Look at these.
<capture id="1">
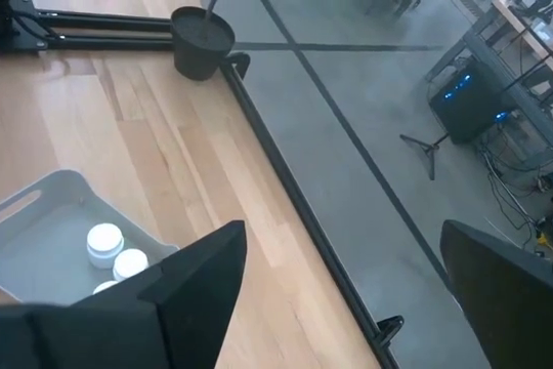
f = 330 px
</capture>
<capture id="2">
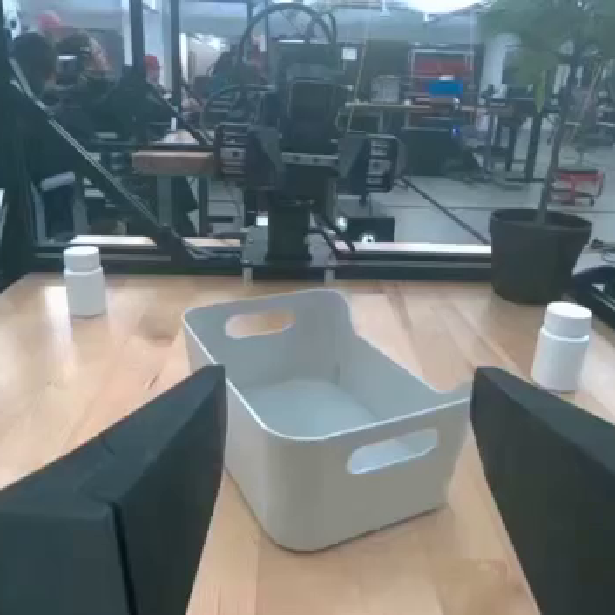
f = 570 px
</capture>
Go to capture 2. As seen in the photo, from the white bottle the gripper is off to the left.
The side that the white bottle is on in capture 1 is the left.
